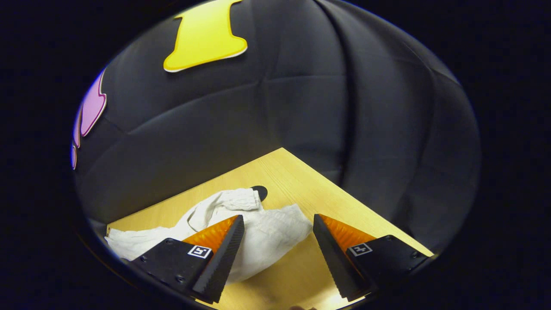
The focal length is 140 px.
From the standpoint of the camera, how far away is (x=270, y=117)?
1.070 feet

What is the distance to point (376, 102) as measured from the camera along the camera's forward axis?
0.26m

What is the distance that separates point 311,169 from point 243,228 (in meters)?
0.20

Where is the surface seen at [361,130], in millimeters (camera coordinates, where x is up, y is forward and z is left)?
(89, 326, -238)

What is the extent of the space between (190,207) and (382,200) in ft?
1.92

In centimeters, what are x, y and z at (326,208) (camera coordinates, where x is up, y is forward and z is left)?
(-8.9, 19.5, -7.9)

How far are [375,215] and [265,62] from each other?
386mm

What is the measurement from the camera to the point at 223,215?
0.580 feet

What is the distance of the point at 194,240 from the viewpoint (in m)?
0.08

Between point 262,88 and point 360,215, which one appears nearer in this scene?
point 360,215

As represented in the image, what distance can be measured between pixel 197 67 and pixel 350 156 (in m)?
0.48

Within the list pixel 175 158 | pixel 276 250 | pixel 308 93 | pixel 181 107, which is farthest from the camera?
pixel 308 93

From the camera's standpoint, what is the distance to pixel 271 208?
0.725 ft

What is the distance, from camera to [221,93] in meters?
0.23

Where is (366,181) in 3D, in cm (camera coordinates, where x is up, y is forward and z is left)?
(-8.9, 38.4, -29.9)

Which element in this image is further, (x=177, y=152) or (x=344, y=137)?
(x=344, y=137)

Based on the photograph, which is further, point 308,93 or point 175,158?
point 308,93

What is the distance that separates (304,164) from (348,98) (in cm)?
24.3

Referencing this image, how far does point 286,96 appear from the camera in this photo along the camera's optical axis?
0.31 metres

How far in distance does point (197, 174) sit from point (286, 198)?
236 millimetres

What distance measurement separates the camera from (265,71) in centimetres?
24.6

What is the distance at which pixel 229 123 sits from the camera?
0.927 ft

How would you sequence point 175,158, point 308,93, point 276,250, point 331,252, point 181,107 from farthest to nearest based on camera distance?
point 308,93
point 175,158
point 181,107
point 276,250
point 331,252
